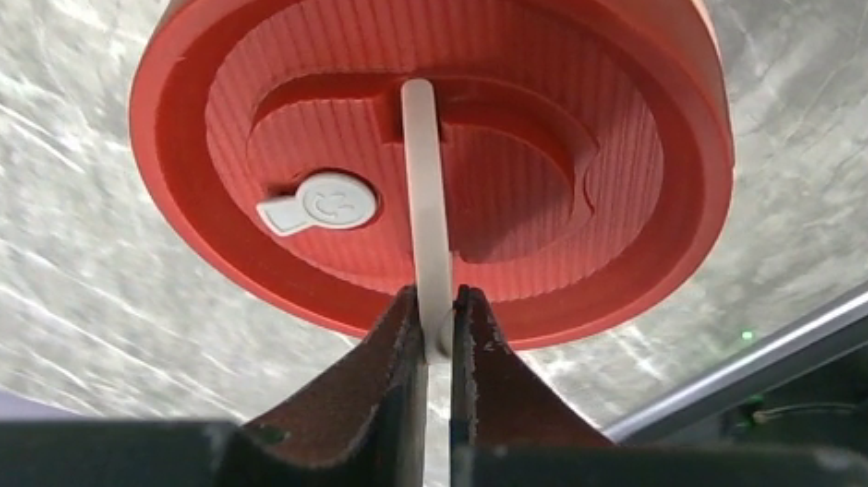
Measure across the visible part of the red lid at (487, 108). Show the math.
Physical span ~ 10.1 cm
Edges: (135, 81), (728, 127)
Span in pixels = sqrt((728 - 135)**2 + (127 - 81)**2) = 595 px
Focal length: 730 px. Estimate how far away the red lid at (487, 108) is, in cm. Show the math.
Distance from the camera = focal length * physical span / span in pixels = 730 * 10.1 / 595 = 12.4 cm
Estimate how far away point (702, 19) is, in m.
0.126
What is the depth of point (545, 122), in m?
0.130
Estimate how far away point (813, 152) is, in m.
0.209
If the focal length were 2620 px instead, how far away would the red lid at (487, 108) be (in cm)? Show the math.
Distance from the camera = focal length * physical span / span in pixels = 2620 * 10.1 / 595 = 44.5 cm
